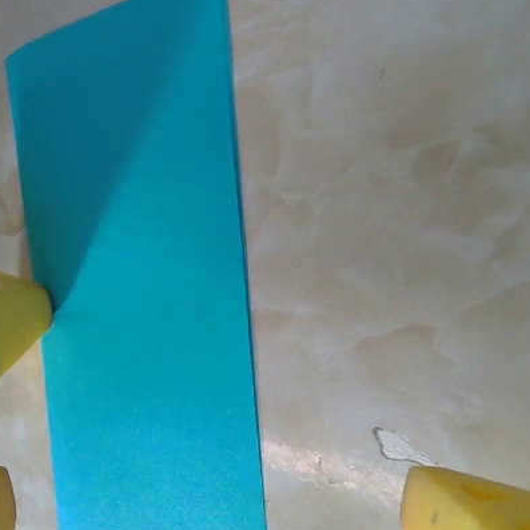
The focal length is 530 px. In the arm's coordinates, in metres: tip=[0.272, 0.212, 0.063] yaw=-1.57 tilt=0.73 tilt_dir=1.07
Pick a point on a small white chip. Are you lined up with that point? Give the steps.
Small white chip: pixel (395, 442)
Going straight down, the gripper lands at: (336, 412)
Offset right in the image ≈ 0.015 m
Offset up in the image ≈ -0.004 m
Image right, in the arm's axes = (cos(yaw), sin(yaw)) = (cos(-1.57), sin(-1.57)) = (0.001, -1.000)
Image up, in the arm's axes = (-sin(yaw), cos(yaw)) = (1.000, 0.001)
Move = offset right · image right + offset up · image up = 0.015 · (0.001, -1.000) + (-0.004) · (1.000, 0.001) = (-0.004, -0.015) m
Target = tip + move = (0.272, 0.212) + (-0.004, -0.015) = (0.268, 0.197) m
Length of the move = √((-0.004)² + (-0.015)²) = 0.016 m
Lined up (within 0.02 m)? 0.016 < 0.02, so yes
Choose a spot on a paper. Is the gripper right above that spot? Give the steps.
Paper: pixel (154, 371)
Going straight down, the gripper lands at: (336, 412)
Offset right in the image ≈ -0.063 m
Offset up in the image ≈ 0.001 m
Image right, in the arm's axes = (cos(yaw), sin(yaw)) = (cos(-1.57), sin(-1.57)) = (0.001, -1.000)
Image up, in the arm's axes = (-sin(yaw), cos(yaw)) = (1.000, 0.001)
Move = offset right · image right + offset up · image up = -0.063 · (0.001, -1.000) + 0.001 · (1.000, 0.001) = (0.001, 0.063) m
Target = tip + move = (0.272, 0.212) + (0.001, 0.063) = (0.273, 0.275) m
Length of the move = √(0.001² + 0.063²) = 0.063 m
Lined up (within 0.02 m)? 0.063 ≥ 0.02, so no
